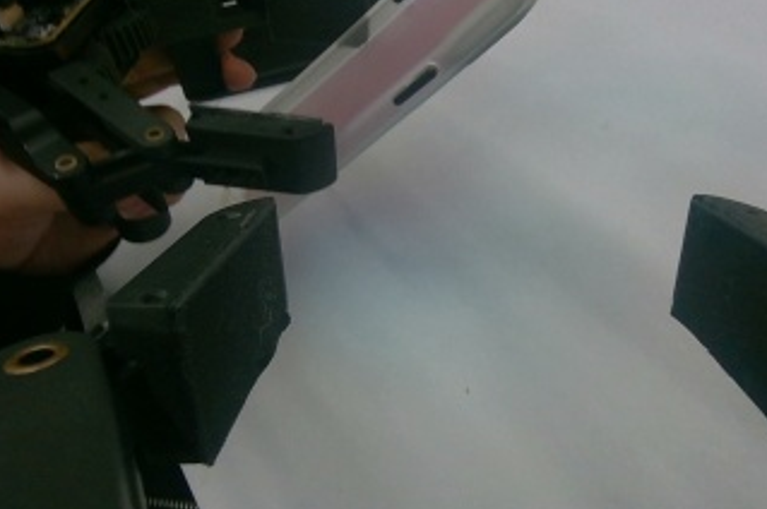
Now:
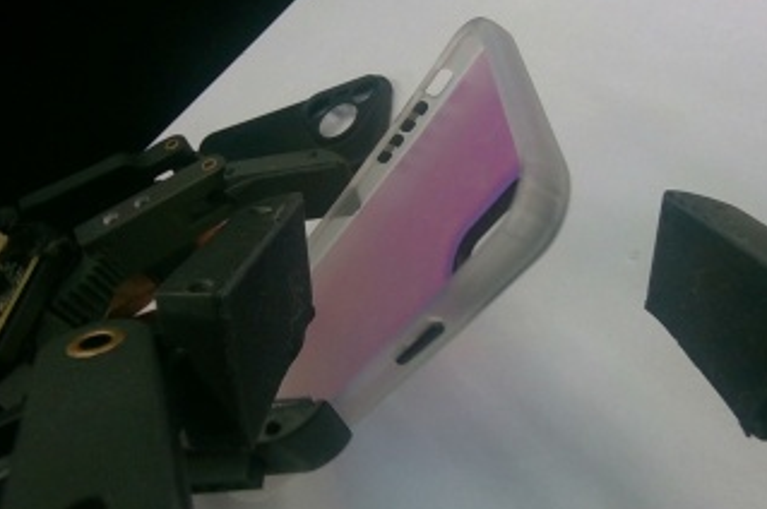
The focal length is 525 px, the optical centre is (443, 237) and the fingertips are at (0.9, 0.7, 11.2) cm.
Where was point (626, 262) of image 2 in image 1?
[597, 131]
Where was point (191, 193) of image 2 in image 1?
out of view
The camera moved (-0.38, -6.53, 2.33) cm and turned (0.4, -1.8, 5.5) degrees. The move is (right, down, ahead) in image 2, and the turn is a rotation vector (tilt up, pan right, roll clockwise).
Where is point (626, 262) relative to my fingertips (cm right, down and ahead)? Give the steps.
In image 1: (597, 131)
Lens distortion: small
Corrected for the turn = (597, 131) rotated by (-0.4, 1.8, -5.5) degrees = (604, 119)
Shift in y = 119 - 262 = -143 px
Pixels from centre = 119 - 237 = -118 px
Depth = (focal length × move down - pixels from centre × move ahead) / shift = (525 × (-6.53) - (-118) × 2.33) / (-143) = (-3428.25 - (-274.94)) / (-143) = -3153.31 / (-143) = 22.1 cm
Right of the camera = (x - centre x) × depth / focal length = (626 - 443) × 22.1 / 525 = 7.7 cm
Down from the camera = (y - centre y) × depth / focal length = (262 - 237) × 22.1 / 525 = 1.1 cm
From the fingertips = (right, down, depth) - fingertips = (7.7, 1.1, 22.1) - (0.9, 0.7, 11.2) = (6.8, 0.4, 10.9) cm
Would the fingertips close on that exact spot? no
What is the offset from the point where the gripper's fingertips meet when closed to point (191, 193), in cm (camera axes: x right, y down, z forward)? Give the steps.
In image 1: out of view, so can't triangulate
Depth by eye ≈ 15.9 cm
Right of the camera = (x - centre x) × depth / focal length = (191 - 443) × 15.9 / 525 = -7.6 cm
Down from the camera = (y - centre y) × depth / focal length = (193 - 237) × 15.9 / 525 = -1.3 cm
From the fingertips = (right, down, depth) - fingertips = (-7.6, -1.3, 15.9) - (0.9, 0.7, 11.2) = (-8.5, -2.0, 4.7) cm
Would the fingertips close on that exact spot? no
